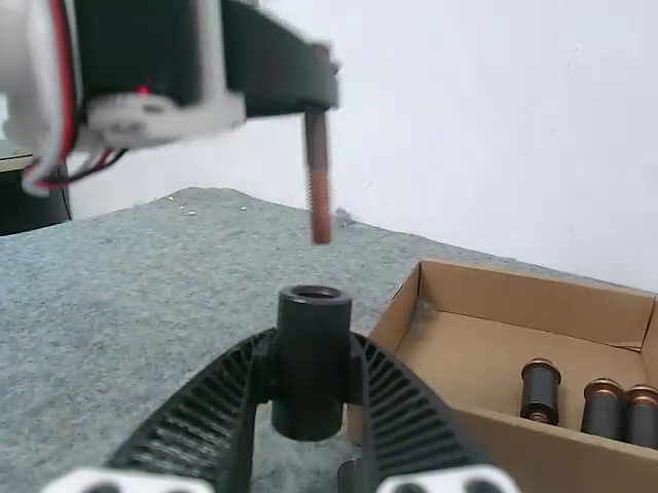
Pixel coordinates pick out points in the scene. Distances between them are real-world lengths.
As the crow flies, the spot at (134,166) to the spot at (376,234) is 49.7 cm.
Measured from the camera, the spot at (192,193) is 65.3 cm away.
Of the spot at (59,232) and the spot at (649,198), the one sitting further away is the spot at (59,232).
Out of the spot at (134,54) and the spot at (376,234), closest to the camera is the spot at (134,54).
From the spot at (223,244) to the spot at (649,198) it is 38.5 cm.
Checking the spot at (223,244) against the spot at (134,166), the one with less depth is the spot at (223,244).
